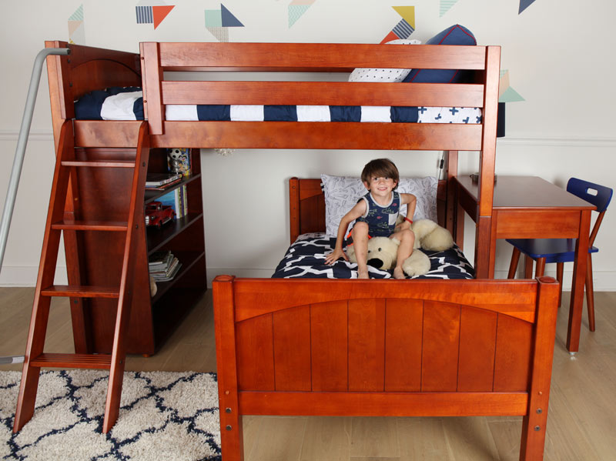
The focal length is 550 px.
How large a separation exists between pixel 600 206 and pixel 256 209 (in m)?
1.95

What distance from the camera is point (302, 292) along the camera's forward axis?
5.40 ft

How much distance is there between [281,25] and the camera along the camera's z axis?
3.20 metres

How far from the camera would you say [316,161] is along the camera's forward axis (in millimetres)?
3445

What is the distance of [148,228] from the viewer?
2957 millimetres

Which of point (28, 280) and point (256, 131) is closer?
point (256, 131)

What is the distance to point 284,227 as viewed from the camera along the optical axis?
3561 millimetres

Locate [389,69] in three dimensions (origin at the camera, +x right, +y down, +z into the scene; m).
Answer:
(0.33, -0.64, 2.22)

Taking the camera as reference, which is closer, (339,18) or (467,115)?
(467,115)

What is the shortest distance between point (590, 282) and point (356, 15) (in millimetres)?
1935

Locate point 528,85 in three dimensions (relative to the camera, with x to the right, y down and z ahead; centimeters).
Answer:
(128, -84, 322)

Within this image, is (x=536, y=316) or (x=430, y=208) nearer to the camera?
(x=536, y=316)

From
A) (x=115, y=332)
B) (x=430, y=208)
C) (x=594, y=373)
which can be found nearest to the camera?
(x=115, y=332)

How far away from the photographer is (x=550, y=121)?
10.7 ft

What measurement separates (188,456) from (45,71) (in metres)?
2.72

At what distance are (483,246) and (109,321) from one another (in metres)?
1.75

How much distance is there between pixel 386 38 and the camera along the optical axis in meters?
3.19

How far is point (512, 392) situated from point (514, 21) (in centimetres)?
228

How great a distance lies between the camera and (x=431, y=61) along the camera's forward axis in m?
2.06

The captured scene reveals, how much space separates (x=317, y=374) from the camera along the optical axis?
1703 millimetres

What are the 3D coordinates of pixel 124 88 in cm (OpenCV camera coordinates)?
(-89, -69, 268)

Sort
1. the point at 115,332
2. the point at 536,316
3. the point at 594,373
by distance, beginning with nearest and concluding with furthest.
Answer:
the point at 536,316, the point at 115,332, the point at 594,373

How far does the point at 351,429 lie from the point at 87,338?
1.35m
